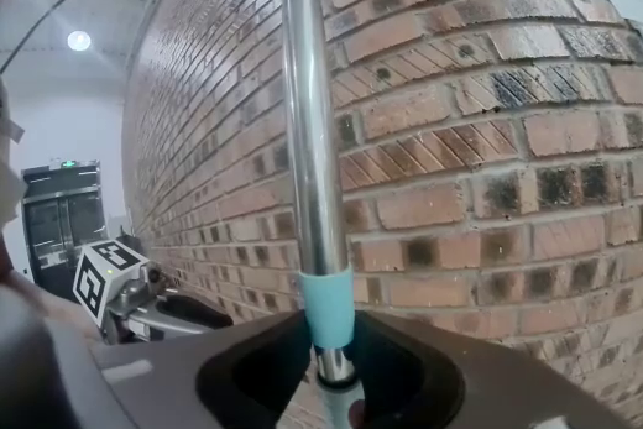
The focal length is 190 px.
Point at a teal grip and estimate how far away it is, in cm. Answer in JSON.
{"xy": [329, 307], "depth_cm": 8.5}
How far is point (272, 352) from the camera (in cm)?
6.5
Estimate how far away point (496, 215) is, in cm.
18.1
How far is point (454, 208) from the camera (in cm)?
20.4
